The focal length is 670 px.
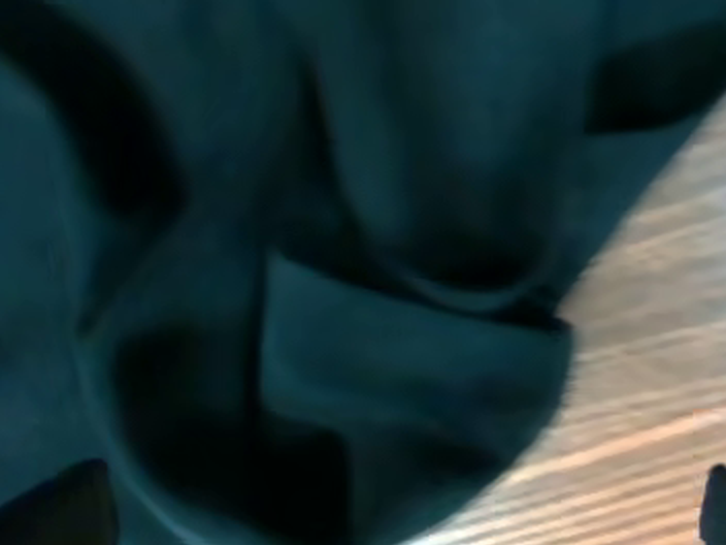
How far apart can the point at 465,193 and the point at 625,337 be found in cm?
4.8

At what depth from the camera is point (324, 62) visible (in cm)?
11.9

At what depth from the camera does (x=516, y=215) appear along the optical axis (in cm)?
12.1

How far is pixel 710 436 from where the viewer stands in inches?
5.57

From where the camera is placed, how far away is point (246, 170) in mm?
131

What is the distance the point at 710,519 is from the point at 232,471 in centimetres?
10.6

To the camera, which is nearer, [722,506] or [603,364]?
[722,506]

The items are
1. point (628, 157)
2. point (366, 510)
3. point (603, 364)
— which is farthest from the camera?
point (366, 510)

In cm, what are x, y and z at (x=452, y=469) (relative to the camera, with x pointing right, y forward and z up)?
(2.1, 15.1, -4.4)

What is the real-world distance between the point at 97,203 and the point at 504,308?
0.084 meters

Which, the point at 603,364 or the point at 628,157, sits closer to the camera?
the point at 628,157

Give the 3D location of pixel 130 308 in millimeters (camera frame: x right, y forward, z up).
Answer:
(-49, 148, -8)

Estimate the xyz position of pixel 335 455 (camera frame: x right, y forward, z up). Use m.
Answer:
(-0.006, 0.156, -0.042)

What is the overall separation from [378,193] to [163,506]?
94 mm

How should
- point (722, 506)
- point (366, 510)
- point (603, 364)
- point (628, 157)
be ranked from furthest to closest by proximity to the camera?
1. point (366, 510)
2. point (603, 364)
3. point (628, 157)
4. point (722, 506)

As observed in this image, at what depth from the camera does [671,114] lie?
0.112 metres

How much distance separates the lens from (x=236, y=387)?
15.2cm

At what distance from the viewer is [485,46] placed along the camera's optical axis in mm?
108

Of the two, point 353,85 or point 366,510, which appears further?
point 366,510

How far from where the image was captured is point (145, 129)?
132 mm

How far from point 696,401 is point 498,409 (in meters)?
0.043

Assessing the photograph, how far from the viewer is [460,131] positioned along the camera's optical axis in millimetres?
116

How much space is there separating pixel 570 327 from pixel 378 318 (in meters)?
0.039
